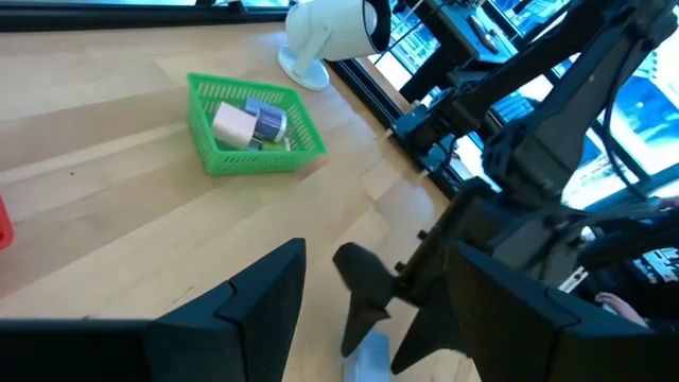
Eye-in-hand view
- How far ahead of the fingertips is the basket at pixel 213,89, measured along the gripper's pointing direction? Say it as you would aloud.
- Thirteen inches
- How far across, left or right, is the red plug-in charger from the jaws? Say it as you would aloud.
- Left nine inches
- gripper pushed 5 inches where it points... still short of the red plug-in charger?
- Nope
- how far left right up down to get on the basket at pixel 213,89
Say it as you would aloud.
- Left six inches; up one inch
